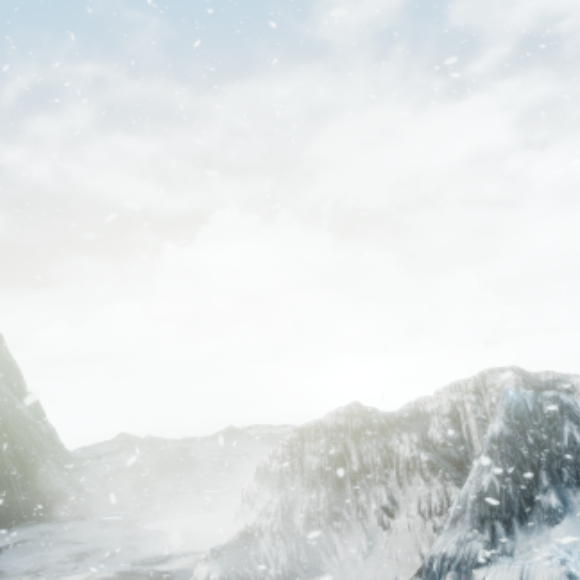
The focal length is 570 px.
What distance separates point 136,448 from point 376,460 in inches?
2195

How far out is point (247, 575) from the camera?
55.8ft

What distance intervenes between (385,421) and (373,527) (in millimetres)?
4380

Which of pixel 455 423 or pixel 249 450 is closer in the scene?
pixel 455 423

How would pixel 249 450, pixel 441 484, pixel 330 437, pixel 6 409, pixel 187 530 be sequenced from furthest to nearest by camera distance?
pixel 249 450 > pixel 6 409 > pixel 187 530 > pixel 330 437 > pixel 441 484

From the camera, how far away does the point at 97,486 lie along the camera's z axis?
128 feet

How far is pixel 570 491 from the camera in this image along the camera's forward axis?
55.2ft

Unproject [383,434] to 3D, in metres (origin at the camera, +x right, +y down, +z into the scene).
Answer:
(3.49, 5.56, 21.85)

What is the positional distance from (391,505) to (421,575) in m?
3.17

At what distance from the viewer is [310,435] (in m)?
21.9

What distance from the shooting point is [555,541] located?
15.1 meters

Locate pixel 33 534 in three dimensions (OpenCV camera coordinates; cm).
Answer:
(-1327, 1267, 2810)

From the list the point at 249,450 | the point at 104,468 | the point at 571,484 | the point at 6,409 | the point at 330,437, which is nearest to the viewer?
the point at 571,484

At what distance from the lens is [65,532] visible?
27594 millimetres

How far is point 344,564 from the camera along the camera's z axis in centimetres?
1779

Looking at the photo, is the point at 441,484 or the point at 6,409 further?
the point at 6,409

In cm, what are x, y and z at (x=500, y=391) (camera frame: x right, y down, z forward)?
(816, 407, 2298)

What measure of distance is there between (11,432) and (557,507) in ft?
104

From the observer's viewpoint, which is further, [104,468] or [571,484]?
[104,468]

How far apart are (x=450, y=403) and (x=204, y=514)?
16802 millimetres

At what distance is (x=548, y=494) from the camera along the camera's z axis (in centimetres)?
1667

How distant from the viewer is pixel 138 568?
67.1 feet

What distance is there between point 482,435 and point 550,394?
3.00 metres
